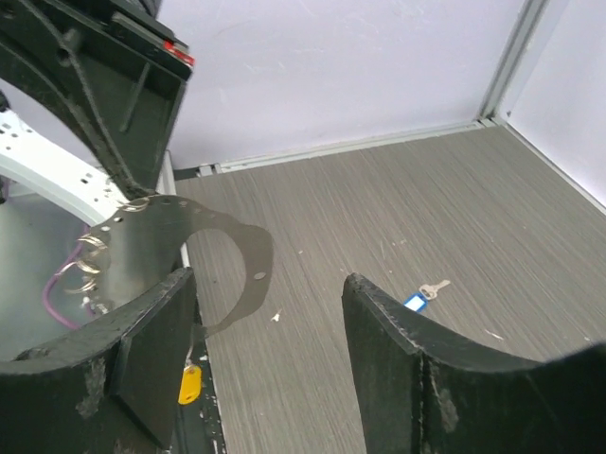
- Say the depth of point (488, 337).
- I'd say 22 inches.
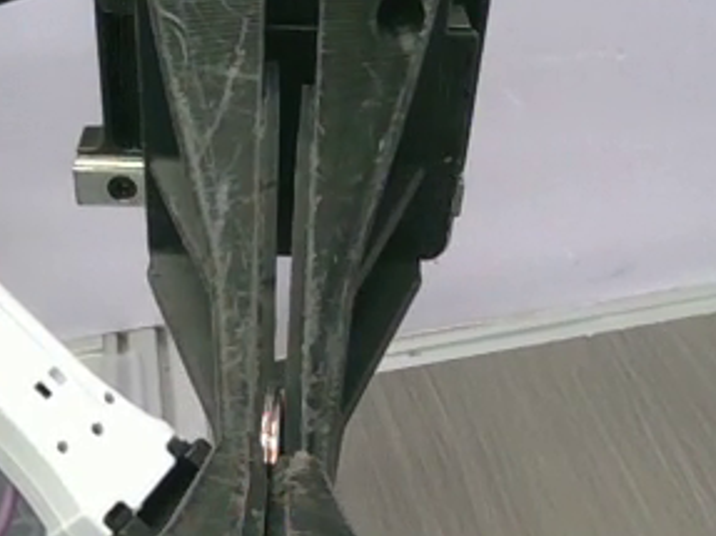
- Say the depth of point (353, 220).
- I'd say 6 inches.
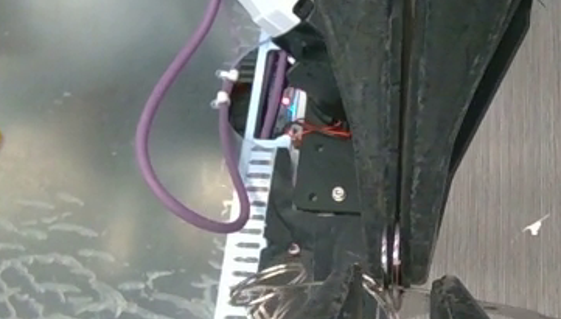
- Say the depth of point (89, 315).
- I'd say 20 inches.
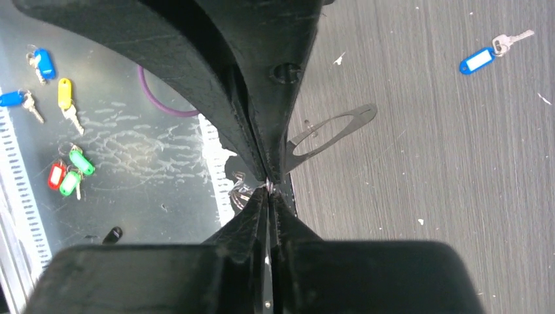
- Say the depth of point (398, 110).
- I'd say 17 inches.
